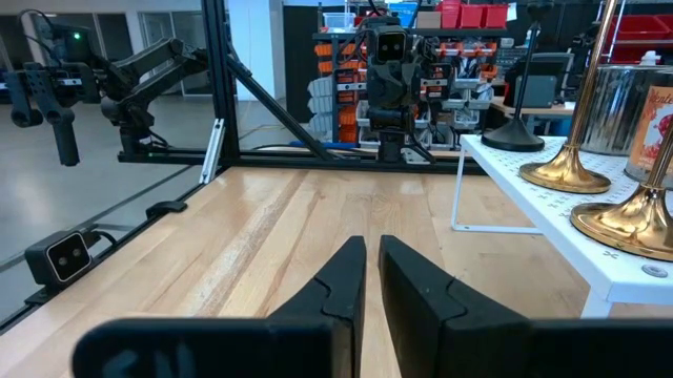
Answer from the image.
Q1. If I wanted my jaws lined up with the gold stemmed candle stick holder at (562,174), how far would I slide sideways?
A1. 17 centimeters to the right.

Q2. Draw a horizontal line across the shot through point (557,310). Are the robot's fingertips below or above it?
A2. In the shot, the robot's fingertips are above point (557,310).

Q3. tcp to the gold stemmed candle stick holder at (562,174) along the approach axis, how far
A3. 16 centimeters ahead.

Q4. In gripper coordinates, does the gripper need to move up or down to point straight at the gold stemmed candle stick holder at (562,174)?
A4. It's down in the gripper's frame.

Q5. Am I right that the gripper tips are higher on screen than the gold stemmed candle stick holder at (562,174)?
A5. No.

